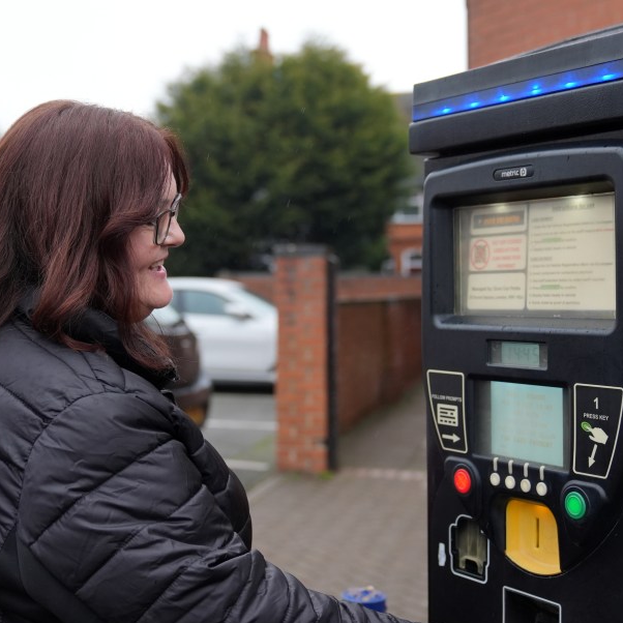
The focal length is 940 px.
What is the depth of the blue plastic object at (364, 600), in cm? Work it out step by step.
Edge pixels: (341, 593), (387, 608)
Real size: about 12.0 cm
Apparent size = sqrt((387 - 341)^2 + (608 - 593)^2) = 48 px
Distance = focal length * real size / apparent size = 940 * 12.0 / 48 = 235.0 cm
